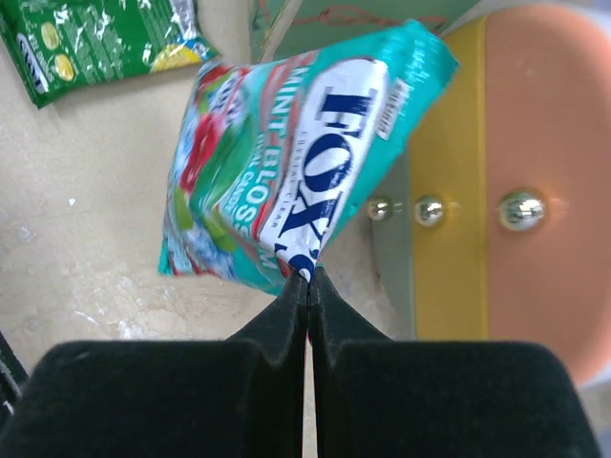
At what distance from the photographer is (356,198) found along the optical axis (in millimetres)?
133

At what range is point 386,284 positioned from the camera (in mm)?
345

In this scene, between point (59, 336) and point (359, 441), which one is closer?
point (359, 441)

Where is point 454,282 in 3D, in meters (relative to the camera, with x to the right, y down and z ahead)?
(0.094, 0.032, 0.245)

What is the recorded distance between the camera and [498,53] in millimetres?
198

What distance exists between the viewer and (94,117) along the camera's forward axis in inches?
12.51

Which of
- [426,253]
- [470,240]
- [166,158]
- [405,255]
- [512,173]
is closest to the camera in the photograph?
[512,173]

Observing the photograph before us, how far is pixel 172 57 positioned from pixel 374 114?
247 mm

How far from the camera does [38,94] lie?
0.936ft

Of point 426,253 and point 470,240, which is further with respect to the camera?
point 426,253

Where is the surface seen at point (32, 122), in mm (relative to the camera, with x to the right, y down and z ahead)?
(-231, -93, 307)

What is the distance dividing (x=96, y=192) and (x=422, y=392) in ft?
1.161

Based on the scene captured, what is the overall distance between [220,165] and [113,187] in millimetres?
206

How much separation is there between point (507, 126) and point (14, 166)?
365mm

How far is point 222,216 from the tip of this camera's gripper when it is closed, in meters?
0.043

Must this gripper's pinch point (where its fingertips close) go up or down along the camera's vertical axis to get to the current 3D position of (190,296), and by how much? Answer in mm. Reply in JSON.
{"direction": "down", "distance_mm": 42}

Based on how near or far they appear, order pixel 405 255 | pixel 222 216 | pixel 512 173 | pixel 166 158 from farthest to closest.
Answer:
pixel 166 158 → pixel 405 255 → pixel 512 173 → pixel 222 216

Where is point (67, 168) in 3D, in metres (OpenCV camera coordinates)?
(-0.208, -0.056, 0.315)

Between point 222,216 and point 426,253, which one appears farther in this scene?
point 426,253

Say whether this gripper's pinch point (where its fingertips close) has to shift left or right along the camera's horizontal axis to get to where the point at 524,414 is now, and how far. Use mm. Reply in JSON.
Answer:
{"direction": "right", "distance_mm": 19}

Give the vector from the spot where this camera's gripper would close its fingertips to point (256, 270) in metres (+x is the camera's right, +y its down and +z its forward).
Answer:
(-0.022, 0.000, 0.009)

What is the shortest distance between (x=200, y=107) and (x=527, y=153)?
16.6 centimetres

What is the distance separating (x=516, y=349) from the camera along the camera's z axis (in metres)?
0.034

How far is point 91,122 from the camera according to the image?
31.8 centimetres

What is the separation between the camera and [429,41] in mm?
134

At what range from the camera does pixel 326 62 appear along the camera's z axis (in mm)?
140

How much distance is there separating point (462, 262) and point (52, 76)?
32.6 centimetres
